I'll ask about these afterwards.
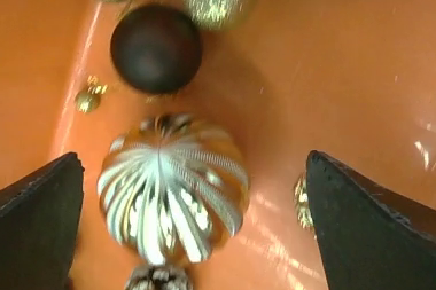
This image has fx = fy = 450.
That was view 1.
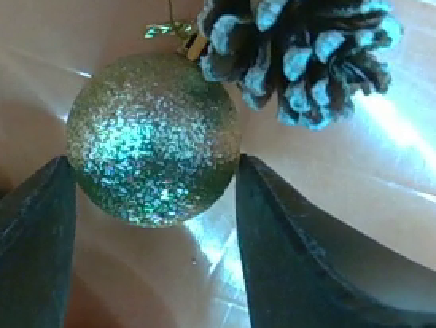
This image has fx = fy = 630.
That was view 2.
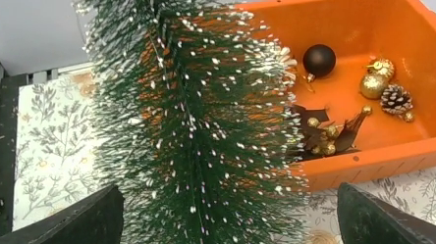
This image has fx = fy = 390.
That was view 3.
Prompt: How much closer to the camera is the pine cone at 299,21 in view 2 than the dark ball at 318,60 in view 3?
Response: 43.4 centimetres

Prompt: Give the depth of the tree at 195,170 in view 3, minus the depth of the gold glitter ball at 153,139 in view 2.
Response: 3.2 centimetres

